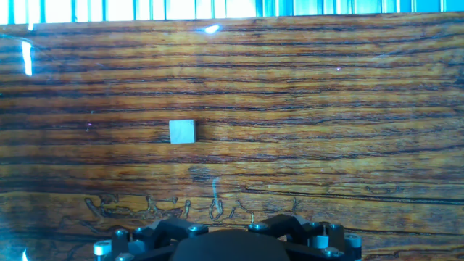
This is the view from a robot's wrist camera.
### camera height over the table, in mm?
~425 millimeters

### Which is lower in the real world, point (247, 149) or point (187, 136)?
Point (247, 149)

